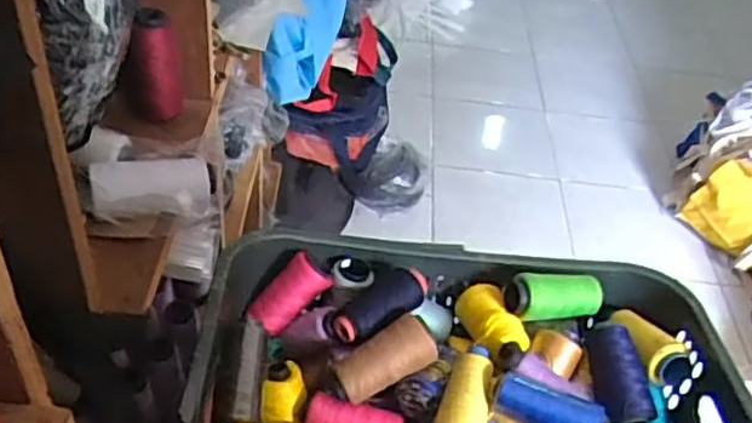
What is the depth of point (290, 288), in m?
0.87
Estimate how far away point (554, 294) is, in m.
0.86
